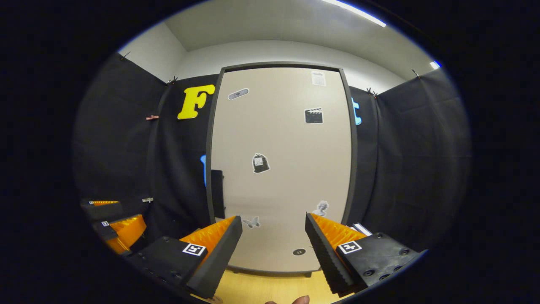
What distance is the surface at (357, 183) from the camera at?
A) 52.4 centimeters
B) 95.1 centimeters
B
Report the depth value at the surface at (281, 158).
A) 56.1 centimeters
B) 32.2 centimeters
B
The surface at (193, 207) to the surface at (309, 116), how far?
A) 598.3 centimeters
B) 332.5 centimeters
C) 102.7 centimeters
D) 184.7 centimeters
C
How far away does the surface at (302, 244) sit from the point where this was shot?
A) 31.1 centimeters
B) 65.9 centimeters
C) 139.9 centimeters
A
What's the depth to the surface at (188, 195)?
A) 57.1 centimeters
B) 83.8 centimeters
B
